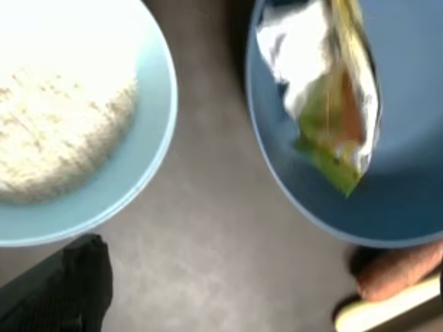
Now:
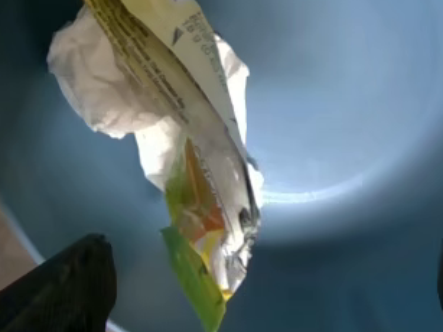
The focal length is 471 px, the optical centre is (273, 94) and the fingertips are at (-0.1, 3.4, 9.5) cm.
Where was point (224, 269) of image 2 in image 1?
[359, 161]
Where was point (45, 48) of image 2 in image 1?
[260, 12]
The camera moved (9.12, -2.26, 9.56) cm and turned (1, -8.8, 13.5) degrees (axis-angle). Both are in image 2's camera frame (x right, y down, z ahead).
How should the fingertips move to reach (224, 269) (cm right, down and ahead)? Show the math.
Same point in image 1: (359, 161)
Lens distortion: small
With the camera's turn undone = (359, 161) rotated by (-1, 8.8, -13.5) degrees = (451, 141)
Parallax in x = 451 - 224 = 227 px
Pixels from centre = 451 - 273 = 178 px
Depth = (focal length · move right - pixels from centre · move ahead) / parallax = (471 · 9.12 - 178 · 9.56) / 227 = (4295.52 - 1701.68) / 227 = 2593.84 / 227 = 11.4 cm
Right of the camera = (x - centre x) · depth / focal length = (224 - 273) · 11.4 / 471 = -1.2 cm
Down from the camera = (y - centre y) · depth / focal length = (269 - 94) · 11.4 / 471 = 4.2 cm
Offset = (right, down, depth) - fingertips = (-1.2, 4.2, 11.4) - (-0.1, 3.4, 9.5) = (-1.1, 0.8, 1.9) cm
Between the fingers? maybe
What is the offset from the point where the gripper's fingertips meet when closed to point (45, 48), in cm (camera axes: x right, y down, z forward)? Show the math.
Same point in image 1: (260, 12)
Lens distortion: small
With the camera's turn undone = (260, 12) rotated by (-1, 8.8, -13.5) degrees = (314, 17)
Parallax in x = 314 - 45 = 269 px
Pixels from centre = 314 - 273 = 41 px
Depth = (focal length · move right - pixels from centre · move ahead) / parallax = (471 · 9.12 - 41 · 9.56) / 269 = (4295.52 - 391.96) / 269 = 3903.56 / 269 = 14.5 cm
Right of the camera = (x - centre x) · depth / focal length = (45 - 273) · 14.5 / 471 = -7.0 cm
Down from the camera = (y - centre y) · depth / focal length = (48 - 94) · 14.5 / 471 = -1.4 cm
Offset = (right, down, depth) - fingertips = (-7.0, -1.4, 14.5) - (-0.1, 3.4, 9.5) = (-6.9, -4.8, 5.0) cm
Between the fingers? no
